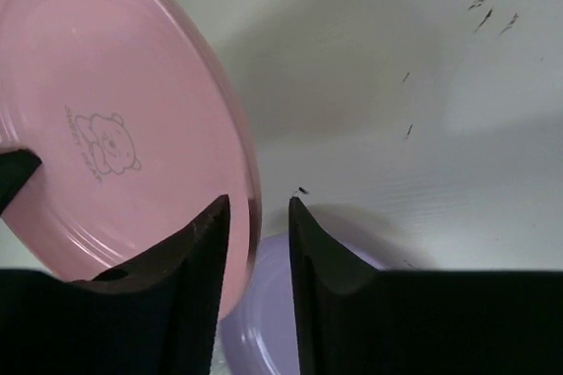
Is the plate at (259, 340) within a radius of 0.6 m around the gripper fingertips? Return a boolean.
True
